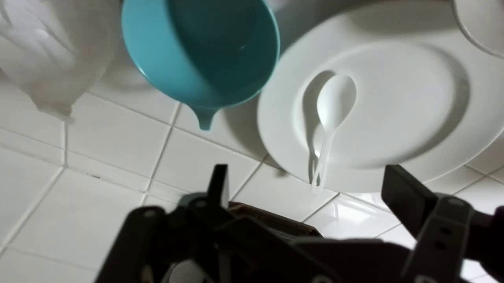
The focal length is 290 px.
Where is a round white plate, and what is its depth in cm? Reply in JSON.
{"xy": [406, 105], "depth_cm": 25.5}
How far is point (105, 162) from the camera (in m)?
0.371
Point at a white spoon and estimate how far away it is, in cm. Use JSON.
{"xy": [334, 102], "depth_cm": 25.6}
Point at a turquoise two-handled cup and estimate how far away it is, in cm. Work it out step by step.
Location: (157, 50)
Endpoints: (135, 65), (275, 65)
Size in pixels = 275 − 135 = 140 px
True size ≈ 9.1 cm
Depth = focal length × true size / size in pixels = 290 × 9.1 / 140 = 18.9 cm
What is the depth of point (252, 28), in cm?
21.6
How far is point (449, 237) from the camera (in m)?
0.088
